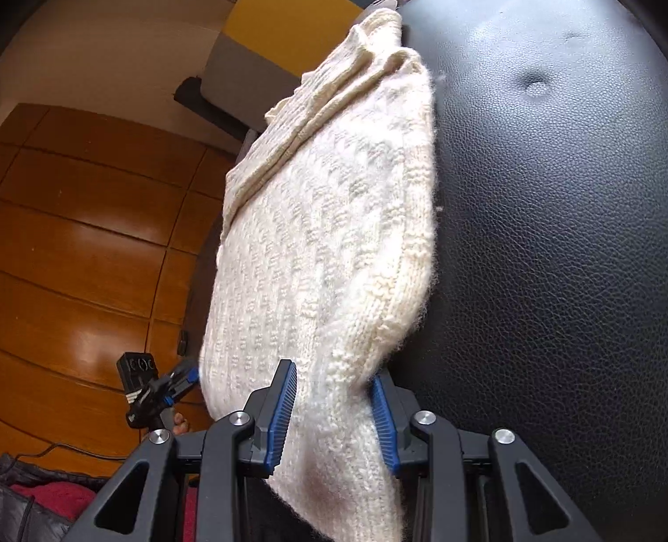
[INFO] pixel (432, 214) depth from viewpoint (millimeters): 135
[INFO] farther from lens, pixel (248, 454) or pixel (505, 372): pixel (505, 372)
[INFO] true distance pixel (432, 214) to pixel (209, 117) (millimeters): 1429
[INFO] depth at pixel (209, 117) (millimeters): 1127
